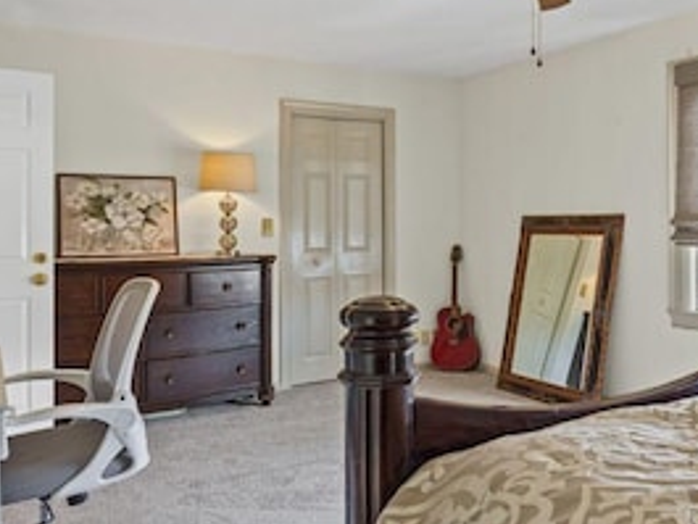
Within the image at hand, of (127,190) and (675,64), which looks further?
(127,190)

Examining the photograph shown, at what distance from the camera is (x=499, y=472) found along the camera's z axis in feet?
4.67

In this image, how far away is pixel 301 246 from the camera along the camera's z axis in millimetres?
5858

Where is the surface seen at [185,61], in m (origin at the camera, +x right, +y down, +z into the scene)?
(-1.04, -1.34, 5.42)

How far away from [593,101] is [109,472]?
3594mm

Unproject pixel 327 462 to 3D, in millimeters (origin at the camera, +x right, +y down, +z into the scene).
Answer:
(-72, 989, 4010)

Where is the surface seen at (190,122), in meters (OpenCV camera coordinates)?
(-1.01, -0.95, 5.46)

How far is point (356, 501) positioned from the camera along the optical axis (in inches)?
64.1

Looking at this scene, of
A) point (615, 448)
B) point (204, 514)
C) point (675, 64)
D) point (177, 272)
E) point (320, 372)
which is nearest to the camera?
point (615, 448)

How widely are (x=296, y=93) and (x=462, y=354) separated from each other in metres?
2.28

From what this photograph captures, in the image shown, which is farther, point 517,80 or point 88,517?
point 517,80

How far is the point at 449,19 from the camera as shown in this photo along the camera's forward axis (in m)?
4.40

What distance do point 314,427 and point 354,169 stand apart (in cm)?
214

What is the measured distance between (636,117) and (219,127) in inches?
110

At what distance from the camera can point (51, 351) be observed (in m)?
4.62

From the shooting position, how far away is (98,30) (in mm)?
5047

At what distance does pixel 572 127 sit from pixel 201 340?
2.73 meters

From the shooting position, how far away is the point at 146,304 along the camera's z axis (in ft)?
9.21

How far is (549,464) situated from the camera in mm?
1405

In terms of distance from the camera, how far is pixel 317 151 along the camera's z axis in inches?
231

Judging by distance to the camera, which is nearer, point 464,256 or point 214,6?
point 214,6

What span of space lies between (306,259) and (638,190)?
250cm

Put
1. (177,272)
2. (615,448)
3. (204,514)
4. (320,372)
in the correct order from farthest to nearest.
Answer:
(320,372) > (177,272) > (204,514) > (615,448)
